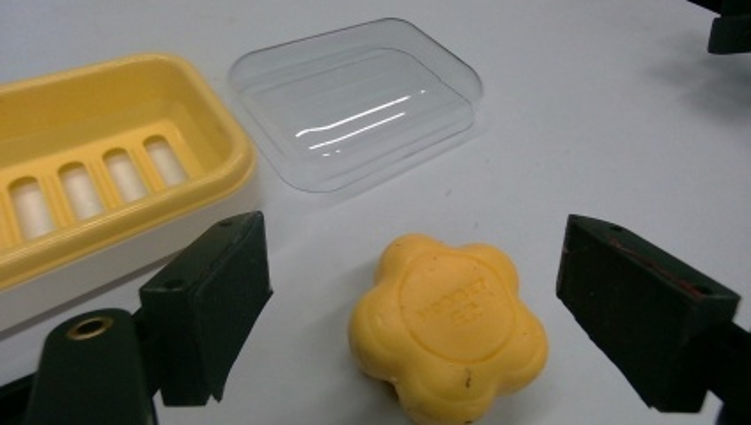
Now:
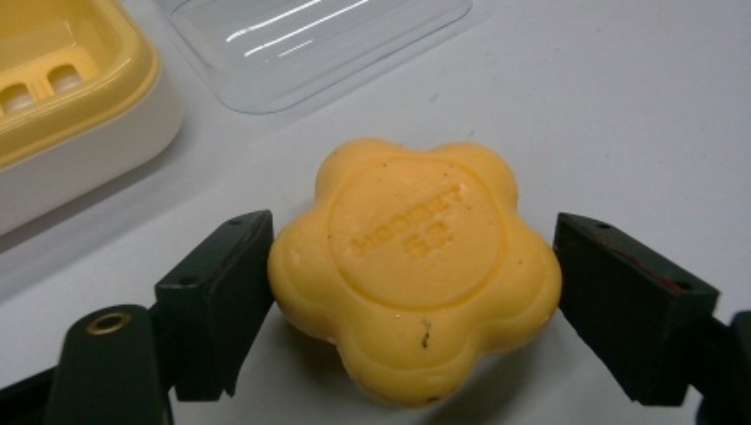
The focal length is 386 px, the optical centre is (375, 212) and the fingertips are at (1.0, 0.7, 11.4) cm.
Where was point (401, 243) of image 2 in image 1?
[449, 315]
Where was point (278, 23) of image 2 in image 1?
[338, 127]
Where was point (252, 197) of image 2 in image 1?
[310, 263]
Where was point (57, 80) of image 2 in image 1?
[148, 145]
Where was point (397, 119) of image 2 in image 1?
[422, 209]
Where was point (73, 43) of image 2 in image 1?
[166, 119]
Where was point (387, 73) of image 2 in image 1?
[415, 172]
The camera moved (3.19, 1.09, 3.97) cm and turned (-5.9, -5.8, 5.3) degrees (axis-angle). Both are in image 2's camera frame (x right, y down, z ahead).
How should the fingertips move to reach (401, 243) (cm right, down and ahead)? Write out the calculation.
In image 1: (449, 315)
Lens distortion: small
Without the rotation = (449, 315) rotated by (5.9, 5.8, -5.3) degrees = (496, 266)
Shift in x = 496 - 401 = 95 px
Pixels from centre = 496 - 375 = 121 px
Depth = (focal length * move right - pixels from centre * move ahead) / shift = (386 * 3.19 - 121 * 3.97) / 95 = (1231.34 - 480.37) / 95 = 750.97 / 95 = 7.9 cm
Right of the camera = (x - centre x) * depth / focal length = (401 - 375) * 7.9 / 386 = 0.5 cm
Down from the camera = (y - centre y) * depth / focal length = (243 - 212) * 7.9 / 386 = 0.6 cm
Offset = (right, down, depth) - fingertips = (0.5, 0.6, 7.9) - (1.0, 0.7, 11.4) = (-0.5, -0.1, -3.5) cm
Would closing now pinch that exact spot? maybe
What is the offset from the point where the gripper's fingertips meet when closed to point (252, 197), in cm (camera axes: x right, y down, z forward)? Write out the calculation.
In image 1: (310, 263)
Lens distortion: small
Without the rotation = (310, 263) rotated by (5.9, 5.8, -5.3) degrees = (353, 227)
Shift in x = 353 - 252 = 101 px
Pixels from centre = 353 - 375 = -22 px
Depth = (focal length * move right - pixels from centre * move ahead) / shift = (386 * 3.19 - (-22) * 3.97) / 101 = (1231.34 - (-87.34)) / 101 = 1318.68 / 101 = 13.1 cm
Right of the camera = (x - centre x) * depth / focal length = (252 - 375) * 13.1 / 386 = -4.2 cm
Down from the camera = (y - centre y) * depth / focal length = (197 - 212) * 13.1 / 386 = -0.5 cm
Offset = (right, down, depth) - fingertips = (-4.2, -0.5, 13.1) - (1.0, 0.7, 11.4) = (-5.2, -1.2, 1.7) cm
Would closing now pinch that exact spot? no
